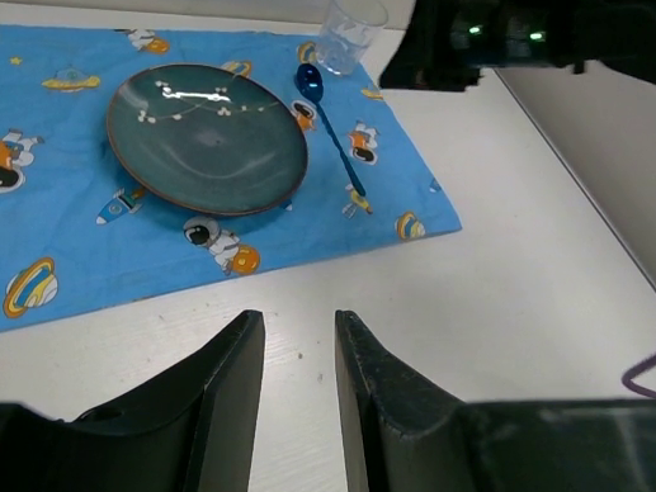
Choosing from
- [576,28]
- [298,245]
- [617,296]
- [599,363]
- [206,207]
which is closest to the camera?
[576,28]

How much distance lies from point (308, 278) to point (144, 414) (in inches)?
17.31

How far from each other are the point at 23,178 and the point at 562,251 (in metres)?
0.658

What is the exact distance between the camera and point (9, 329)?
0.376m

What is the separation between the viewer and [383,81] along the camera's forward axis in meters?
0.530

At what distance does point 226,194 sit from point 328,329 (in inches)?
6.77

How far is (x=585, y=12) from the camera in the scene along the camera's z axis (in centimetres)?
33.7

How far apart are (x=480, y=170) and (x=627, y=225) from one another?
0.282m

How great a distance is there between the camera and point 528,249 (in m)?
0.669

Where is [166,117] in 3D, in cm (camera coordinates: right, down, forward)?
(-17.6, -14.0, 54.1)

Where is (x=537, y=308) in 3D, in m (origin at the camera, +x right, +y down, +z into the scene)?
(0.258, 0.078, 0.613)

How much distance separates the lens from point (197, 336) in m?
0.432

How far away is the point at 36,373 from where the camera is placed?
1.206ft

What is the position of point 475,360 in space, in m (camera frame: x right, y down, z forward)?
(0.159, 0.124, 0.534)

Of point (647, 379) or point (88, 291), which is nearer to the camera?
point (88, 291)

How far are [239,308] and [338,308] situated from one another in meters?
0.102

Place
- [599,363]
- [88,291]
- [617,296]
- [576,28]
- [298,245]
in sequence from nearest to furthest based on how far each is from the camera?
1. [576,28]
2. [88,291]
3. [298,245]
4. [599,363]
5. [617,296]

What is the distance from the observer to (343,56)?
70.0 cm

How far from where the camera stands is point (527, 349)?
57.2 cm

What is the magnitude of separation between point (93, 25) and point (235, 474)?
0.631 metres

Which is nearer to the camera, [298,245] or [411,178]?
[298,245]

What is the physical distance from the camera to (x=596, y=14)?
1.096ft
